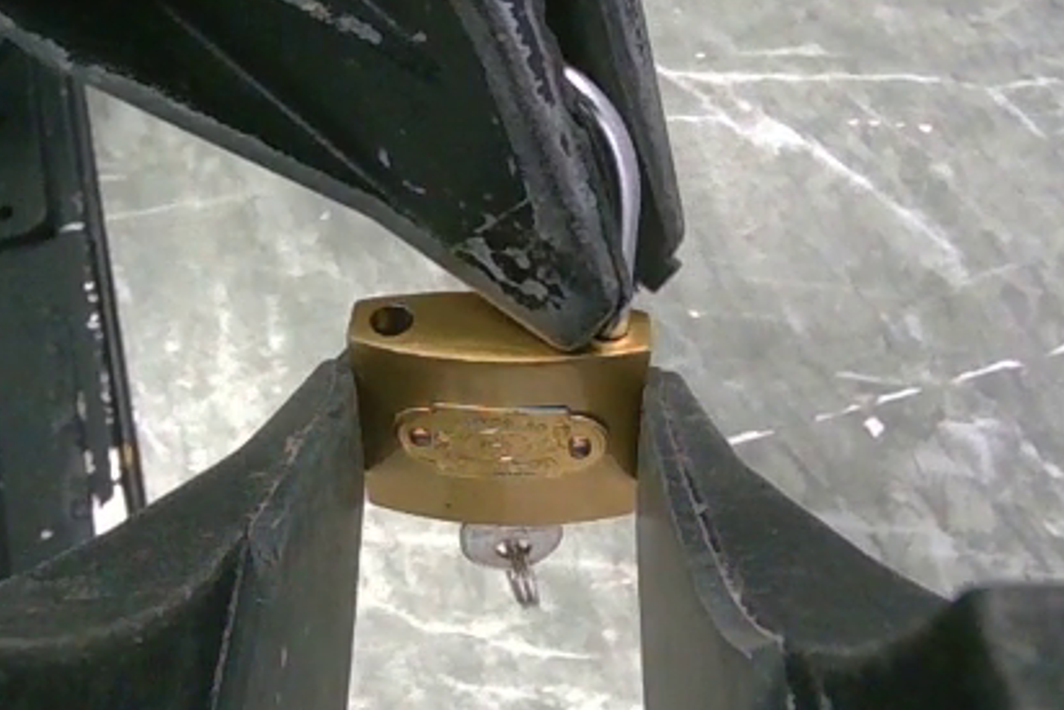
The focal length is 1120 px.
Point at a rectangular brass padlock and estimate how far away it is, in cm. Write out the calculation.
Position in the image: (502, 416)
Edges: (480, 522), (503, 314)
Size in pixels = √((503 − 480)² + (522 − 314)²) = 209 px
Real size ≈ 2.7 cm
Distance from the camera = focal length × real size / size in pixels = 1120 × 2.7 / 209 = 14.5 cm
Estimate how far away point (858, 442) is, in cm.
40.2
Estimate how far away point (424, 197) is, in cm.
13.0
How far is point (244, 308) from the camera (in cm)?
41.2
